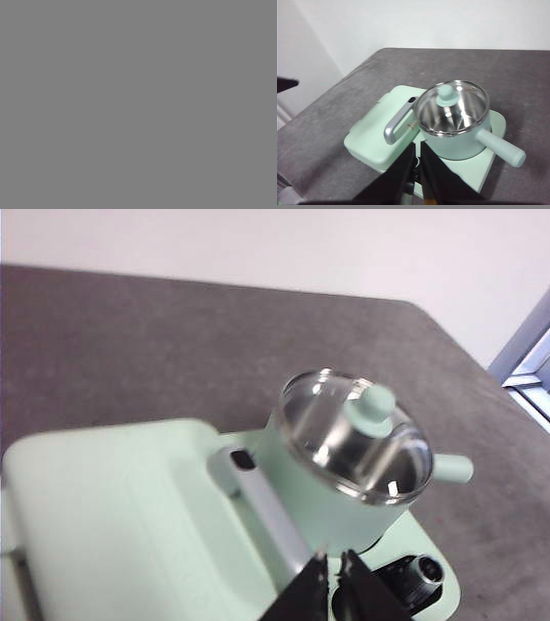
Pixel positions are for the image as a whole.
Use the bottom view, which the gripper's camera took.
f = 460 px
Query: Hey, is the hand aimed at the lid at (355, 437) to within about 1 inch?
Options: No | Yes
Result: No
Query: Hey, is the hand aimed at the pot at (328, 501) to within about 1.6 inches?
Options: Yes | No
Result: No
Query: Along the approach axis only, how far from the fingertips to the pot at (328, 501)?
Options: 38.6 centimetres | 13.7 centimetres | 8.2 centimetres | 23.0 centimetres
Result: 23.0 centimetres
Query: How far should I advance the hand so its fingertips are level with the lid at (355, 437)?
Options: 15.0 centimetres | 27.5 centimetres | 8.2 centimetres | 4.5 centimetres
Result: 27.5 centimetres
